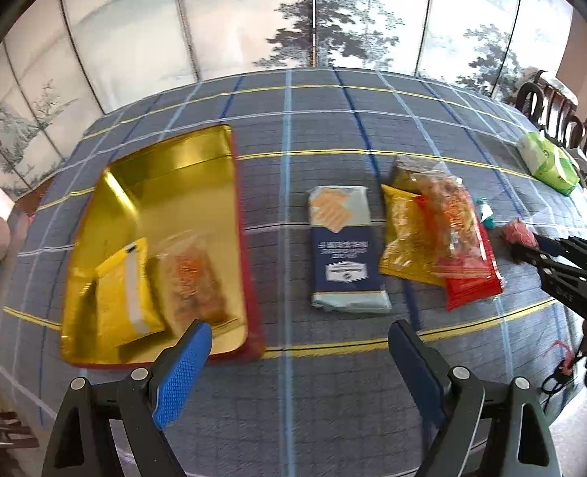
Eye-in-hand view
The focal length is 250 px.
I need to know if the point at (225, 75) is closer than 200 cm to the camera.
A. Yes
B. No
A.
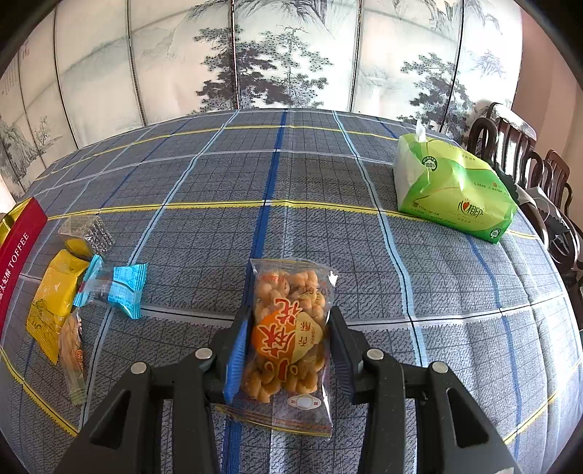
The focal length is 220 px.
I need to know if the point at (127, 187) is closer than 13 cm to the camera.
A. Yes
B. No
B.
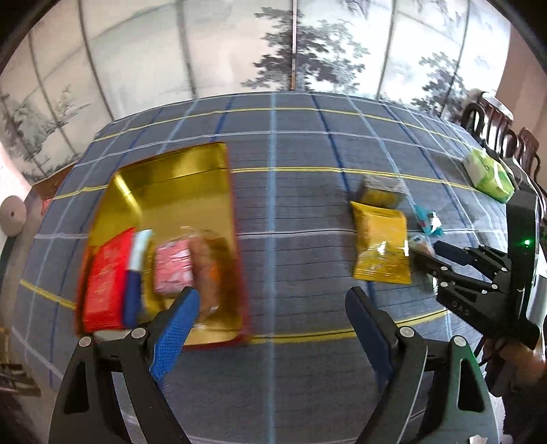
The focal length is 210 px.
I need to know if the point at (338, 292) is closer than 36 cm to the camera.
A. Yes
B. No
A.
